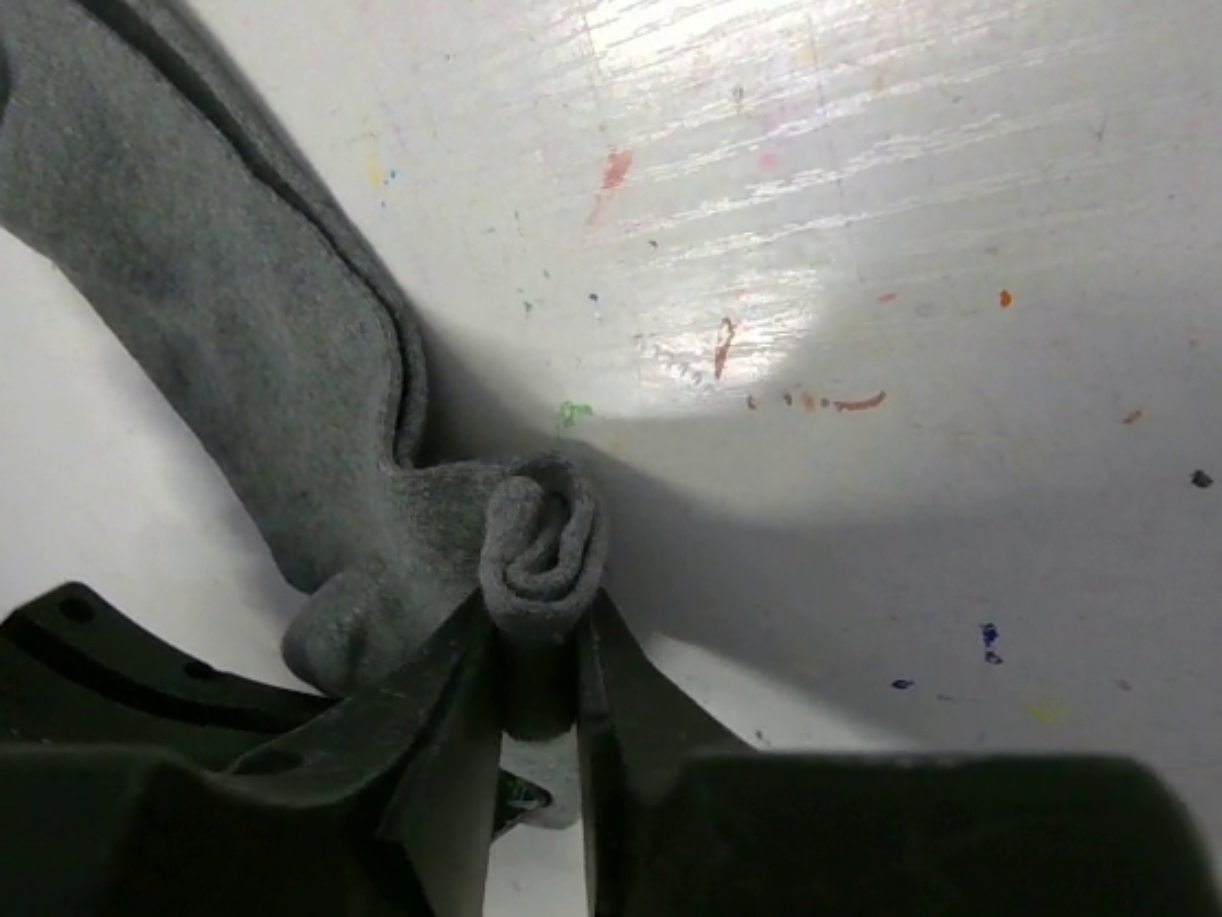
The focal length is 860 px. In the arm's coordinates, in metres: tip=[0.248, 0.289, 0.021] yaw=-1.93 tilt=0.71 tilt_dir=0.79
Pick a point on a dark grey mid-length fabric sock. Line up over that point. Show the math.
Dark grey mid-length fabric sock: pixel (80, 110)
Where the gripper would land: (579, 575)
Error right in the image ≈ -0.111 m
Error up in the image ≈ 0.068 m
Image right, in the arm's axes = (cos(yaw), sin(yaw)) = (cos(-1.93), sin(-1.93)) = (-0.352, -0.936)
Image up, in the arm's axes = (-sin(yaw), cos(yaw)) = (0.936, -0.352)
Move = error right × image right + error up × image up = -0.111 × (-0.352, -0.936) + 0.068 × (0.936, -0.352) = (0.103, 0.080) m
Goal = tip + move = (0.248, 0.289) + (0.103, 0.080) = (0.351, 0.369) m
Length of the move = √(0.103² + 0.080²) = 0.130 m
Lined up already (within 0.02 m)? 0.130 ≥ 0.02, so no
